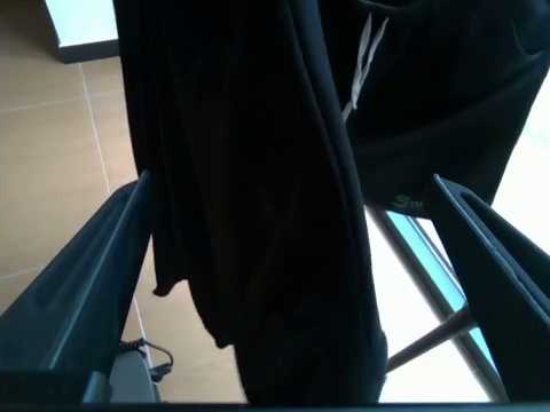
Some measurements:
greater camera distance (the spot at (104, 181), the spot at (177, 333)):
the spot at (104, 181)
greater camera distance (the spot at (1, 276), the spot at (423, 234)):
the spot at (423, 234)
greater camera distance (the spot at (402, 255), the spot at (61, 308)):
the spot at (402, 255)
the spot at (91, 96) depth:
1.54 meters
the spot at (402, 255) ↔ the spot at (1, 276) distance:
1.33 meters
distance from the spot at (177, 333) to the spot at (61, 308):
1.10 meters
